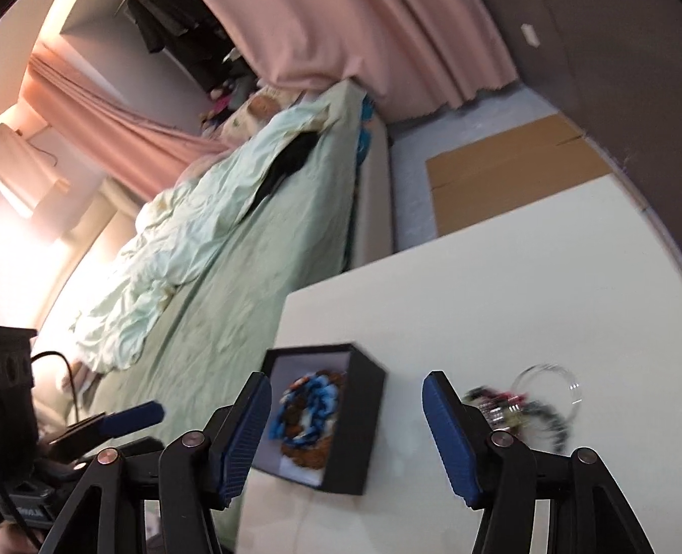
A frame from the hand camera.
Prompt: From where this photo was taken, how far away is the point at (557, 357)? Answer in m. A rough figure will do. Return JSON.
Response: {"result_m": 0.18}

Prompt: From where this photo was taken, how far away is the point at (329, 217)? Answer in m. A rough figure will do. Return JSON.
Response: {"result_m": 0.64}

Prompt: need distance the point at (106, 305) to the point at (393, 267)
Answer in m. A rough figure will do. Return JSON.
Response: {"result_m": 1.31}

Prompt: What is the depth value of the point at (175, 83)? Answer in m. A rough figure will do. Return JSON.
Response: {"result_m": 1.93}

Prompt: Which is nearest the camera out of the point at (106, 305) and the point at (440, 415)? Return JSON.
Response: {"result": "point at (440, 415)"}

